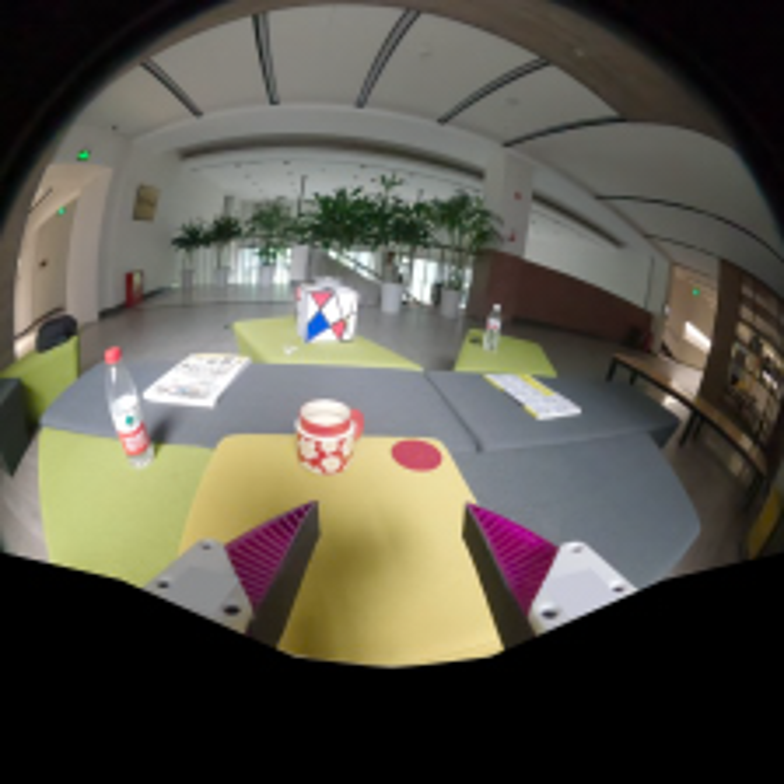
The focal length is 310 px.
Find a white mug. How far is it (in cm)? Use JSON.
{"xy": [327, 435], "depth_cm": 42.9}
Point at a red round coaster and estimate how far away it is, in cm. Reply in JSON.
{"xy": [418, 456], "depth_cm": 53.2}
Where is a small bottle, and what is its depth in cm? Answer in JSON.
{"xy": [495, 323], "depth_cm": 142.4}
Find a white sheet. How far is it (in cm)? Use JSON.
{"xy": [537, 397], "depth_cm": 95.2}
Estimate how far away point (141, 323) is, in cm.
272.2
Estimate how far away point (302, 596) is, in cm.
26.7
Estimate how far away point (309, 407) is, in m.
0.461
